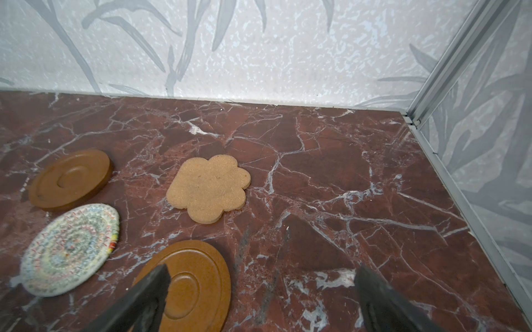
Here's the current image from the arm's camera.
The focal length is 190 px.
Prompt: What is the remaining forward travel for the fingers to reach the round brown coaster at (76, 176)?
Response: Approximately 207 millimetres.

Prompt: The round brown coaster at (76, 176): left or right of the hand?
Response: Left.

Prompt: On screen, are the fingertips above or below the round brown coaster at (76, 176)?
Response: Below.

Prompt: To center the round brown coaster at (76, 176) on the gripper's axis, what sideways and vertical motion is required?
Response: 293 millimetres to the left, then 62 millimetres down.

